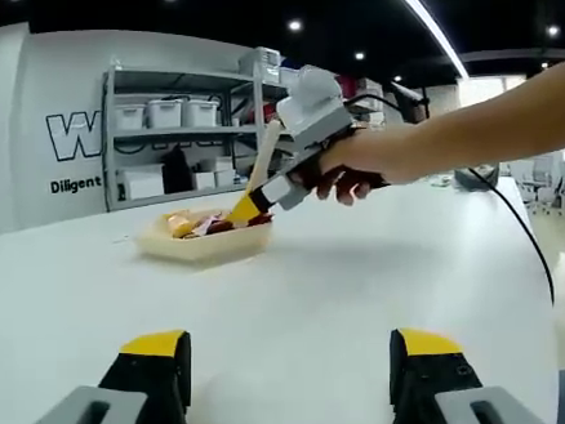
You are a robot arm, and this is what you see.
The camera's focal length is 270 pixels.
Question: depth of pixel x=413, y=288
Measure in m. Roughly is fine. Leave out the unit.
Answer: 0.2

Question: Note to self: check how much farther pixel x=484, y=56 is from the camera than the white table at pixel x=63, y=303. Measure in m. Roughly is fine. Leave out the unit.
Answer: 3.0

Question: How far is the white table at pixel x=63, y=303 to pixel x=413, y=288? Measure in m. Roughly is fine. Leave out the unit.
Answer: 0.3

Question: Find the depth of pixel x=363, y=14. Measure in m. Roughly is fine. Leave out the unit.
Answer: 2.8

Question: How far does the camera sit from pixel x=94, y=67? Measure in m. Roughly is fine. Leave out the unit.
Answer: 2.0

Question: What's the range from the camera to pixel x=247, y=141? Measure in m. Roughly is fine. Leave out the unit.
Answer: 3.2

